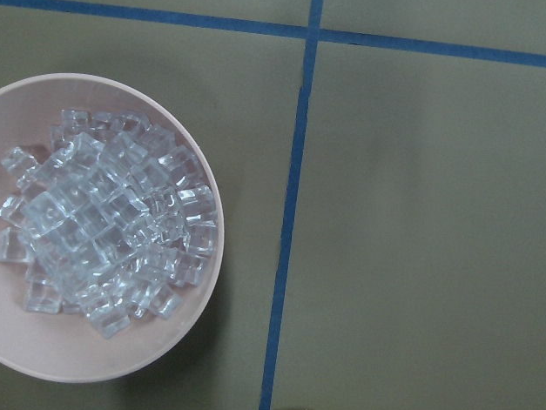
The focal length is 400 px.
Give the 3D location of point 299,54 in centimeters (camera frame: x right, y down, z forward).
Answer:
(2.3, -12.9, 34.5)

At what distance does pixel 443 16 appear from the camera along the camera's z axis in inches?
13.37

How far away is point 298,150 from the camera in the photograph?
350 mm

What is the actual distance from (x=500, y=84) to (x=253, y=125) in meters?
0.214

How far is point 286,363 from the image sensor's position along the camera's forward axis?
0.363 m

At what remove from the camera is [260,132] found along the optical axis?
1.148 ft

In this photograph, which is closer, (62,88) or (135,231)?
(62,88)

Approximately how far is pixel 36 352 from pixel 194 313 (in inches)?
4.85

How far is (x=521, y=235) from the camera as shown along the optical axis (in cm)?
35.0

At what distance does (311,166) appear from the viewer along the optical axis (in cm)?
35.1

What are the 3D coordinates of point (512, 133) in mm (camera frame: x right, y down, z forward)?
(206, -61, 344)

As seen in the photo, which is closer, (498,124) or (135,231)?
(135,231)

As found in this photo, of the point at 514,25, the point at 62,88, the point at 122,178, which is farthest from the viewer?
the point at 514,25

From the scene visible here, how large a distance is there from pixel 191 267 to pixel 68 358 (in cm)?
10.7

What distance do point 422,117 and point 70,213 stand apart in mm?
293

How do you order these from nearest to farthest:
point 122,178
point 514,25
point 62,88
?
point 62,88 < point 122,178 < point 514,25

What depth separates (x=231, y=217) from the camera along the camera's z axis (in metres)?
0.355

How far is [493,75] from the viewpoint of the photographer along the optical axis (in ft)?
1.121

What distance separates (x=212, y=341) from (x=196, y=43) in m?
0.264

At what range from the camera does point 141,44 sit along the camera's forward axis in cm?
34.8

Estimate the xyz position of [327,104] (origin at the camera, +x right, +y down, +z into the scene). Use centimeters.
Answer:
(4.7, -8.7, 34.7)

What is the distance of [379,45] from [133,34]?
0.694ft

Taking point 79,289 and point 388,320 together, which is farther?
point 388,320
